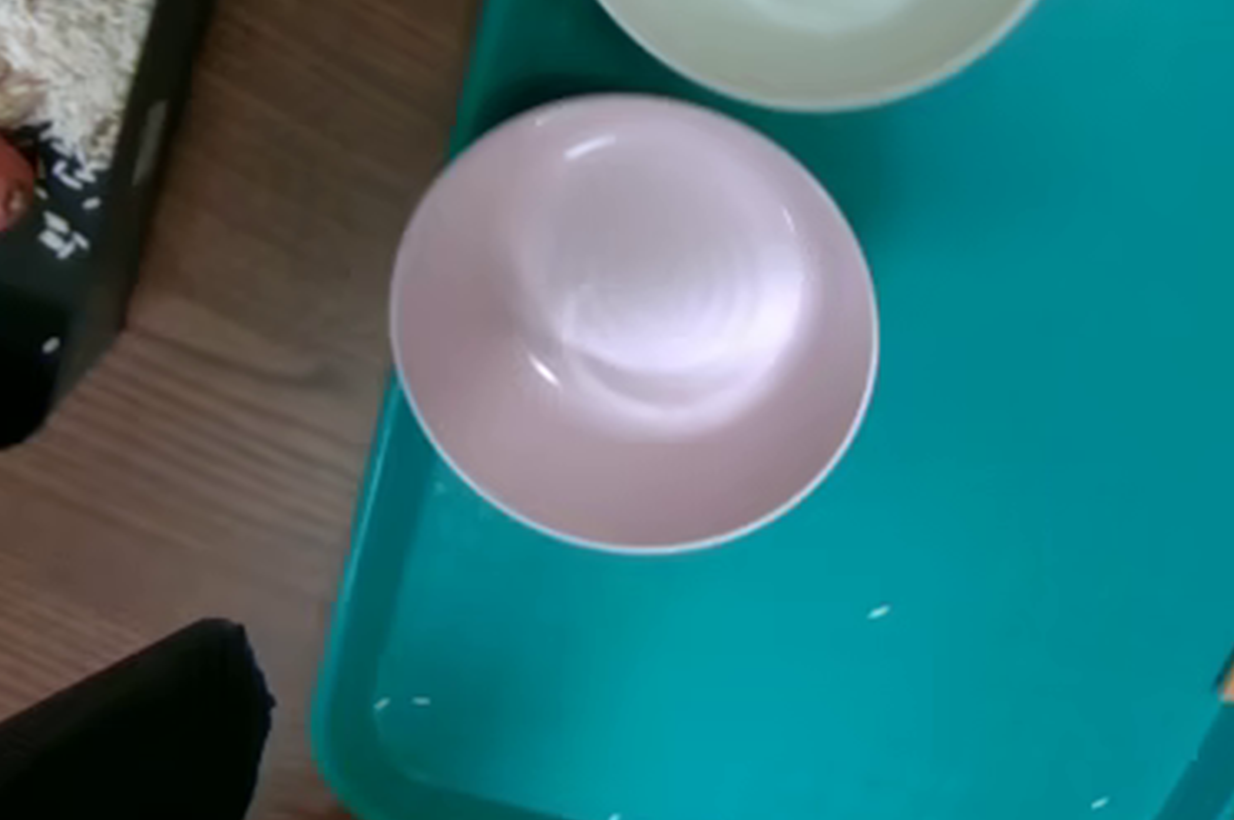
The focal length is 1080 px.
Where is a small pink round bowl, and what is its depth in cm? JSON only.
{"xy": [630, 279], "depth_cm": 30.4}
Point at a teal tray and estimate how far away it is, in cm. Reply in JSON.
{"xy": [653, 725], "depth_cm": 35.9}
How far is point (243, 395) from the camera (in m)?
0.32
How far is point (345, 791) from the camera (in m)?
0.35
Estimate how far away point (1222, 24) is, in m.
0.29
